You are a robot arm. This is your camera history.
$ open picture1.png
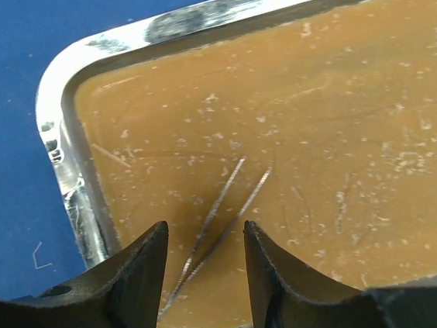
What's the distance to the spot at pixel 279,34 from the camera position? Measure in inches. Somewhere near 6.2 in.
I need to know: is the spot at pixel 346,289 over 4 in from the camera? No.
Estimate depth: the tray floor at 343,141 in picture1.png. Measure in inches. Estimated at 6.4 in.
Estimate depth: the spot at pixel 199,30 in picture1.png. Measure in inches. 5.9 in from the camera.
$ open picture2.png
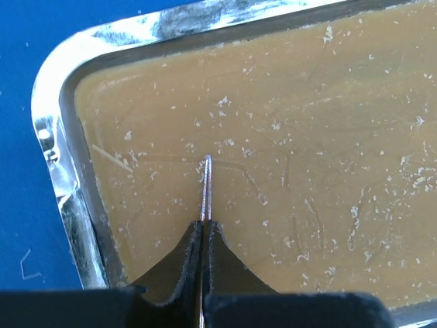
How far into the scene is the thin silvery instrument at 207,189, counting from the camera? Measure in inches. The thin silvery instrument at 207,189 sits about 6.0 in away.
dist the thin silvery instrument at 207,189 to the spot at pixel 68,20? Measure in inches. Roughly 4.1 in.
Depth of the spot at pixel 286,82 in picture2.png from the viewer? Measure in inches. 5.8 in or so.
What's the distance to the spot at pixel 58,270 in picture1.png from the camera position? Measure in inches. The camera is 6.6 in from the spot at pixel 58,270 in picture1.png.
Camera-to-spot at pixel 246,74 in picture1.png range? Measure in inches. Estimated at 6.2 in.
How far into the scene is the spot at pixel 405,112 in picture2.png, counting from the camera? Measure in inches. Somewhere near 6.0 in.
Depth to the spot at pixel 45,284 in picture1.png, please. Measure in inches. 6.6 in.
